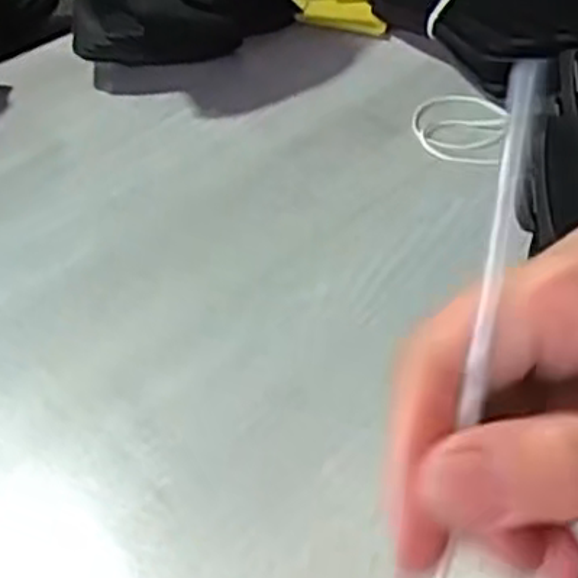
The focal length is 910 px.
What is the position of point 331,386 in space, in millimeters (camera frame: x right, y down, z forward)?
(16, 36, 345)

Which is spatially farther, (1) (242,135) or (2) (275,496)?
(1) (242,135)

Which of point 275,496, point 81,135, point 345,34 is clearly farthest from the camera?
point 345,34

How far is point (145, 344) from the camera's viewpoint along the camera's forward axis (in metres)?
0.36

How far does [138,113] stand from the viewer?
510mm

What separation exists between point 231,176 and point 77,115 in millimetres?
119

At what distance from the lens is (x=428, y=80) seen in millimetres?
519

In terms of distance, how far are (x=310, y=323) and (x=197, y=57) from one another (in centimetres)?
22.3

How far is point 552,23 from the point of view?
46.6cm

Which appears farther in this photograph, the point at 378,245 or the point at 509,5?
the point at 509,5

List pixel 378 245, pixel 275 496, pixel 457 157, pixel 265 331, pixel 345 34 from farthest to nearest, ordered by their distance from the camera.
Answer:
pixel 345 34 → pixel 457 157 → pixel 378 245 → pixel 265 331 → pixel 275 496

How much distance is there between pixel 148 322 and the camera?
37.4cm

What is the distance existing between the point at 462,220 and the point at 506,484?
239 mm

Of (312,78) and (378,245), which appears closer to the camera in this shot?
(378,245)

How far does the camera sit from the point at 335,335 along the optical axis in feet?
1.20

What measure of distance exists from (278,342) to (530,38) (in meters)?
0.23

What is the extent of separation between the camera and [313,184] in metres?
0.44

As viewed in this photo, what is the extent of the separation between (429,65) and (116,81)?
184 mm

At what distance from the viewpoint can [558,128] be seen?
391mm

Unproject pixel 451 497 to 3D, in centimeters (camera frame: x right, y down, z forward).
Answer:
(3.2, 4.2, 18.4)

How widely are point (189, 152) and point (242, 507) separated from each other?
0.730ft

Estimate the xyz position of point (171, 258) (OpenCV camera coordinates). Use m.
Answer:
(-0.052, -0.014, 0.404)

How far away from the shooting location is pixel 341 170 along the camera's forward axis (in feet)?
1.48
